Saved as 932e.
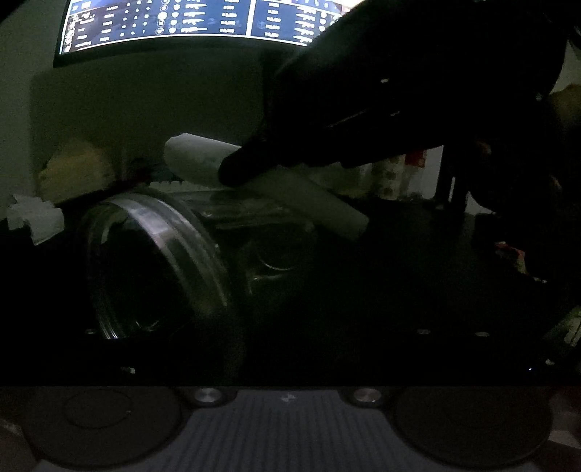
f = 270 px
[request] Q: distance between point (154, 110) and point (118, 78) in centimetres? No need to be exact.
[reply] 14cm
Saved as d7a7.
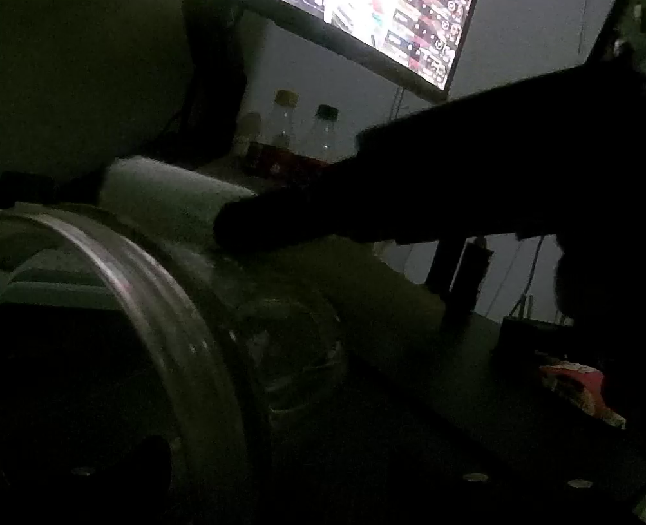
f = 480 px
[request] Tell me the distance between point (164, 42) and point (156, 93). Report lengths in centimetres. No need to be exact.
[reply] 7cm
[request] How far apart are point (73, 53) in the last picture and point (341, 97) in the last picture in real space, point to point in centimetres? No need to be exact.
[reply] 42cm
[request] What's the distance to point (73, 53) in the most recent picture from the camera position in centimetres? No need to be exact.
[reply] 50cm
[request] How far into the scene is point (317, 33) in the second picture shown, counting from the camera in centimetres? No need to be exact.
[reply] 44cm
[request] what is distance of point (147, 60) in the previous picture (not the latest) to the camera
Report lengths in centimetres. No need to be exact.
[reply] 46cm
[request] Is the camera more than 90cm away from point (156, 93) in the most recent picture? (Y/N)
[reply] N
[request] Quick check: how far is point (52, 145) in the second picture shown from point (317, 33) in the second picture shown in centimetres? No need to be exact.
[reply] 34cm
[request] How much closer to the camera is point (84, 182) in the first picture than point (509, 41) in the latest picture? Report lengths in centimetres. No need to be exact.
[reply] 51cm
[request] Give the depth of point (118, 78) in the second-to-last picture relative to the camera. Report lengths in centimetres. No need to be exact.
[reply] 45cm
